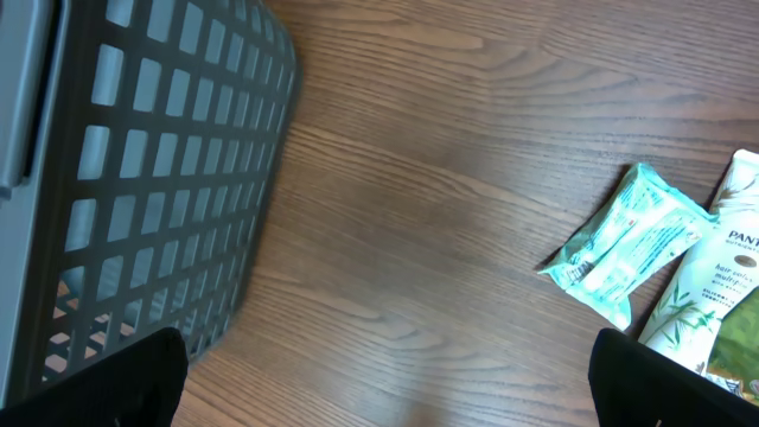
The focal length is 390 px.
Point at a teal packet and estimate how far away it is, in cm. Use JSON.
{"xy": [649, 223], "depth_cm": 30.5}
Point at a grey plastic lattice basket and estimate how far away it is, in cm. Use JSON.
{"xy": [164, 76], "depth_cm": 20.0}
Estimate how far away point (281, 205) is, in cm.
41.6
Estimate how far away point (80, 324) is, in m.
0.20
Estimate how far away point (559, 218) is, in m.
0.35
